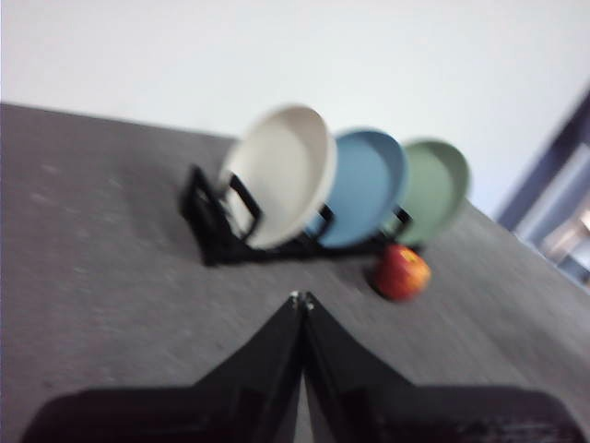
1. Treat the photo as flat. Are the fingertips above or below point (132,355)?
above
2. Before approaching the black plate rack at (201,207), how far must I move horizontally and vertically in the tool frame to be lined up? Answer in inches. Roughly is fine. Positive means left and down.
[5, 4]
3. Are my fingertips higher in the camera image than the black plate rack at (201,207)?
no
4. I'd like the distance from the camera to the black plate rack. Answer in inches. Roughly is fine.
22
